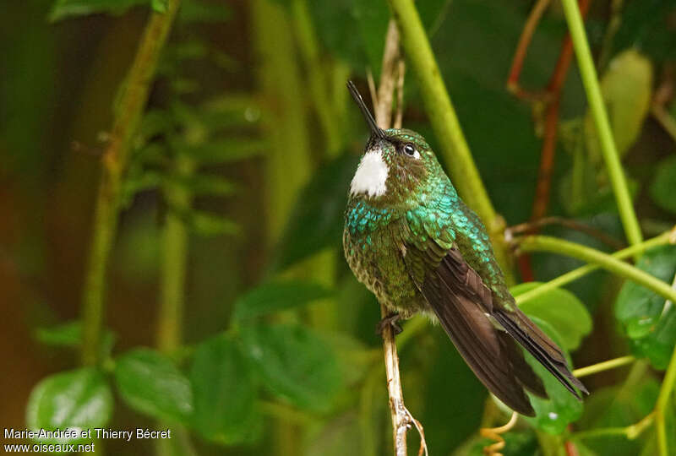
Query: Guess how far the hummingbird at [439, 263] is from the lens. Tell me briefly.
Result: It's roughly 305 millimeters from the lens.
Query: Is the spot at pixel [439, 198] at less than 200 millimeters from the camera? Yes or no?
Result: No
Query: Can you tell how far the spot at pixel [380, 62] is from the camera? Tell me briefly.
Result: Estimated at 333 millimeters.
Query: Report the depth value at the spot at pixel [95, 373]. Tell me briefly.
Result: Estimated at 345 millimeters.
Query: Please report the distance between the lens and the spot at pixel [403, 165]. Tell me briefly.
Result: Looks like 326 millimeters.
